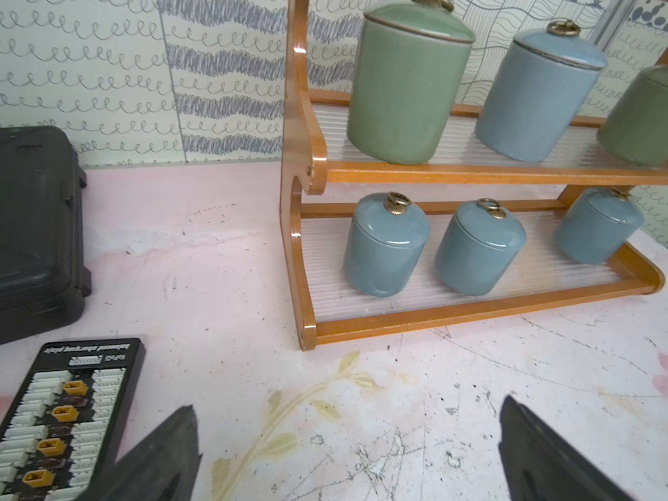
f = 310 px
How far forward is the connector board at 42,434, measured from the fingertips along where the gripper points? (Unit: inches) I'd say 2.7 in.
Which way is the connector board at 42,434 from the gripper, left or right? For the connector board at 42,434, it's left.
